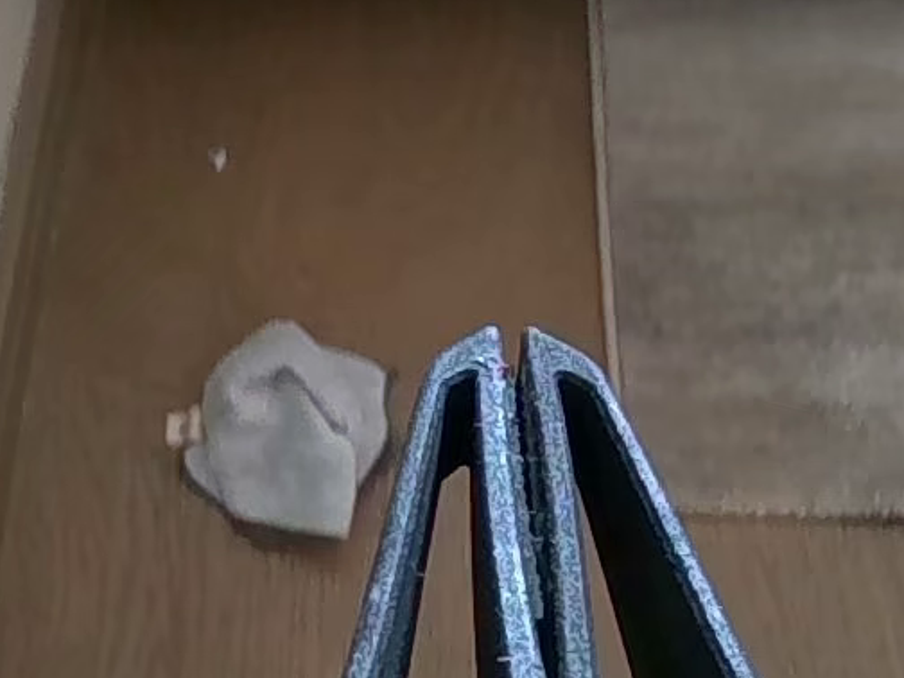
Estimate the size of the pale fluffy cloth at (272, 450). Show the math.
True size ≈ 12.3 cm
Edges: (237, 519), (325, 347)
Size in the image = √((325 - 237)² + (519 - 347)²) = 193 px
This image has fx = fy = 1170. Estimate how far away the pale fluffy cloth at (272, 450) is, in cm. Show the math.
Depth = focal length · true size / size in the image = 1170 · 12.3 / 193 = 74.6 cm
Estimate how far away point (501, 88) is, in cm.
90.2
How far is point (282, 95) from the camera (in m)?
0.897
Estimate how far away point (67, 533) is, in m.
0.753
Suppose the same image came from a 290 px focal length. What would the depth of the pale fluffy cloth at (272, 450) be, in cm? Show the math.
Depth = focal length · true size / size in the image = 290 · 12.3 / 193 = 18.5 cm
